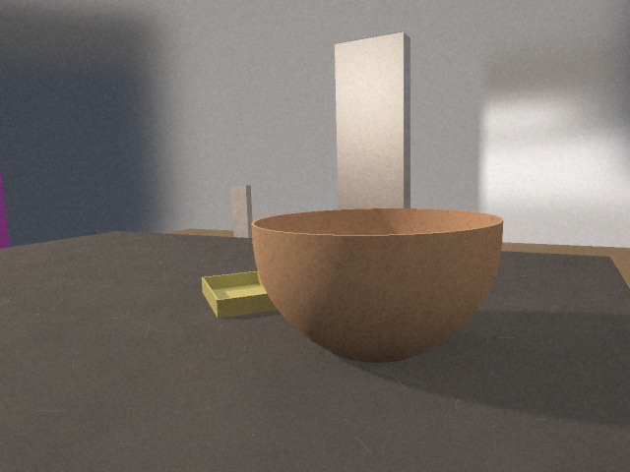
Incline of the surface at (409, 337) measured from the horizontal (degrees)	53°
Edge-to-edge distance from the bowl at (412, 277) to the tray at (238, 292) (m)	0.039 m
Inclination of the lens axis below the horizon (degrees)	8°
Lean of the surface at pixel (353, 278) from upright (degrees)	6°
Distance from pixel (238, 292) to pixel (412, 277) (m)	0.239 m
